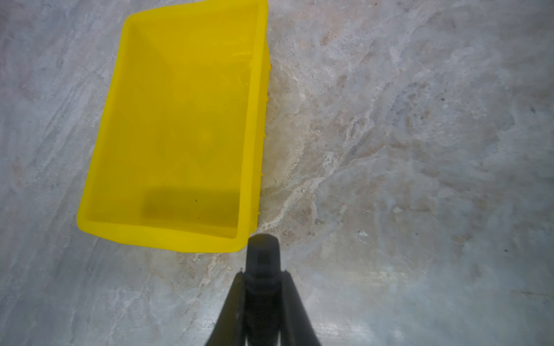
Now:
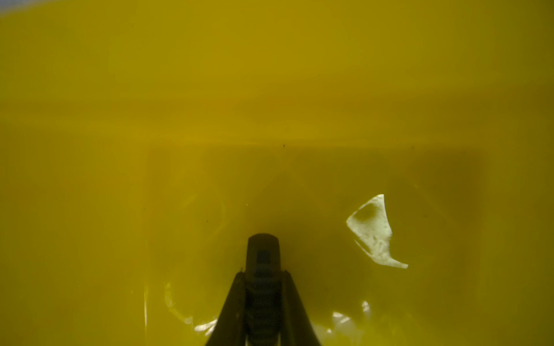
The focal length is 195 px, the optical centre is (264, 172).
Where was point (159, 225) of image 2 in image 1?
[169, 92]
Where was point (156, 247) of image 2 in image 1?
[167, 101]
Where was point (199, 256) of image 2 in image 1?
[183, 103]
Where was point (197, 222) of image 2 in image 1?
[184, 89]
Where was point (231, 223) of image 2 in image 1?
[197, 88]
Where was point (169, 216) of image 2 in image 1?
[174, 88]
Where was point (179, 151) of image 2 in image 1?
[182, 64]
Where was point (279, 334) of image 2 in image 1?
on the gripper
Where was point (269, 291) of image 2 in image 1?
on the gripper
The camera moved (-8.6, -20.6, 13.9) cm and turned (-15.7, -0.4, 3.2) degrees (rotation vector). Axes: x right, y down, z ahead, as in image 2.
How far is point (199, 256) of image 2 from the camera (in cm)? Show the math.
In image 1: (183, 103)
Lens distortion: small
Corrected for the turn = (183, 103) rotated by (15.7, 0.4, -3.2) degrees = (167, 41)
Parallax in y = 41 - 256 = -215 px
Pixels from centre = 41 - 172 = -131 px
Depth = (focal length × move down - pixels from centre × move ahead) / parallax = (195 × (-20.6) - (-131) × 13.9) / (-215) = (-4017 - (-1820.9)) / (-215) = -2196.1 / (-215) = 10.2 cm
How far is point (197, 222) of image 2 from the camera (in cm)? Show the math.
In image 1: (184, 89)
Lens distortion: small, but non-square pixels can throw off triangulation
Depth by eye ≈ 10.8 cm
